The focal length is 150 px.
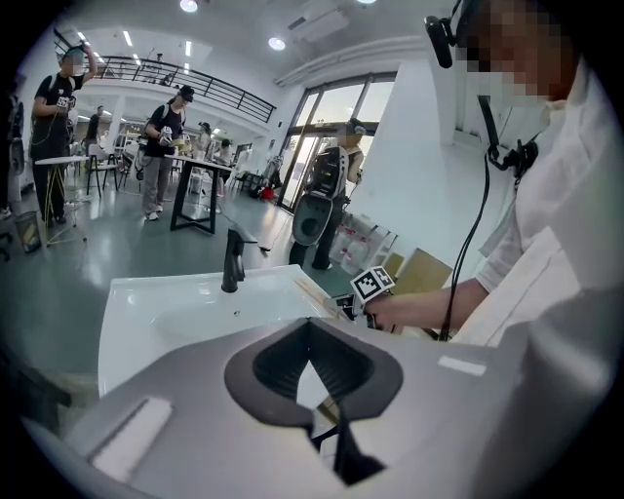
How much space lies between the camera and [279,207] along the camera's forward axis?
427.2 centimetres

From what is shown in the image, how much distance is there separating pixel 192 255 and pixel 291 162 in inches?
160.24

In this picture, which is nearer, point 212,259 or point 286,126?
point 212,259

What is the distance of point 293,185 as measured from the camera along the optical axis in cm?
413.8

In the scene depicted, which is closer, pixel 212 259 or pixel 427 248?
pixel 212 259

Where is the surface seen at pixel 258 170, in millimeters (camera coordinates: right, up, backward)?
(-1853, 2804, -4742)

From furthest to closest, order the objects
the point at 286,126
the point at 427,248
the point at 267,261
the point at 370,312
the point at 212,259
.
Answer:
the point at 286,126, the point at 427,248, the point at 267,261, the point at 212,259, the point at 370,312

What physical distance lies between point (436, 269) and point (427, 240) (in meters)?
0.441

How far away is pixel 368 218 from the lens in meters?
2.123

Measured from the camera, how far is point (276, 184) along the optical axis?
4195 mm

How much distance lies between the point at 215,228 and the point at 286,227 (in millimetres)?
1352

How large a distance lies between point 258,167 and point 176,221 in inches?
170.48

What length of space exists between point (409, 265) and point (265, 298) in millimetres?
2250

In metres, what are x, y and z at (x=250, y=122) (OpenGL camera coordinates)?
(-2.129, 4.436, -4.013)

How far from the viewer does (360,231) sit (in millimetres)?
2073

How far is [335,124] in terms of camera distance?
3.094 metres

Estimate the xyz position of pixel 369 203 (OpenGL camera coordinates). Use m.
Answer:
(0.999, 0.778, -2.373)

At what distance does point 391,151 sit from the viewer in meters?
2.050

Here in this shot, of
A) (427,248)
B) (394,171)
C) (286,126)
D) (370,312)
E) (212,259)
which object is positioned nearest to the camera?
(370,312)

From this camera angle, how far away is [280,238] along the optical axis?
2224 millimetres

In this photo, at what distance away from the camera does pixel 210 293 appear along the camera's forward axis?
0.327m

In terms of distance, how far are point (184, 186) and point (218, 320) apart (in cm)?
170.0

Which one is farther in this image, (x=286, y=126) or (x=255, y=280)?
(x=286, y=126)
